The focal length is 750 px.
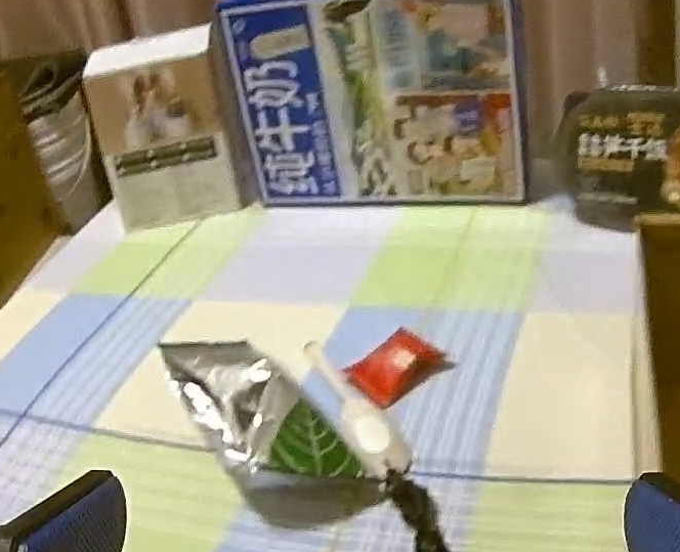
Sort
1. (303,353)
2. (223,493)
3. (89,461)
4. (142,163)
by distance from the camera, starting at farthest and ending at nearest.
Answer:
(142,163), (303,353), (89,461), (223,493)

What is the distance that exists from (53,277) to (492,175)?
448mm

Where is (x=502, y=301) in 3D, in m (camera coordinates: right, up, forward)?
(0.127, -0.020, 0.594)

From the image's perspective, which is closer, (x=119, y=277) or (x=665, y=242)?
(x=665, y=242)

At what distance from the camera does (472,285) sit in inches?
24.42

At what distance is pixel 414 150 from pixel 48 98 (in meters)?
1.127

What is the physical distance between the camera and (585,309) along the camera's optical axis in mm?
568

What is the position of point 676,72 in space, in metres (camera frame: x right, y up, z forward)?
(0.685, 0.422, 1.432)

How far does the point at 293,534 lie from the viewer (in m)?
0.432

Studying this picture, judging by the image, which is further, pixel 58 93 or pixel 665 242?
pixel 58 93

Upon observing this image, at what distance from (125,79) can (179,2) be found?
104.9 centimetres

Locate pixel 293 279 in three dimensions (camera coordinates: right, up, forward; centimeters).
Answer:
(-4.1, -0.3, 67.5)

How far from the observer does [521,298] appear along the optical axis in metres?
0.594

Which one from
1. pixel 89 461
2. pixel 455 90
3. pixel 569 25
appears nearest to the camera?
pixel 89 461

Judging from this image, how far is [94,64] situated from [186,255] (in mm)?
220

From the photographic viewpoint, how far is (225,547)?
16.96 inches

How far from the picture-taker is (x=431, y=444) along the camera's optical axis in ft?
1.569

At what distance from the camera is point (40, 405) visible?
0.577 m

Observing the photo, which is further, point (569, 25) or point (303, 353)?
point (569, 25)

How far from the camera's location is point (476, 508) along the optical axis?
0.426 meters

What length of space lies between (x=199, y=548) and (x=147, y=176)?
44.5cm

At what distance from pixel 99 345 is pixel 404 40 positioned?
375mm

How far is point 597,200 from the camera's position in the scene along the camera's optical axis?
2.139 ft
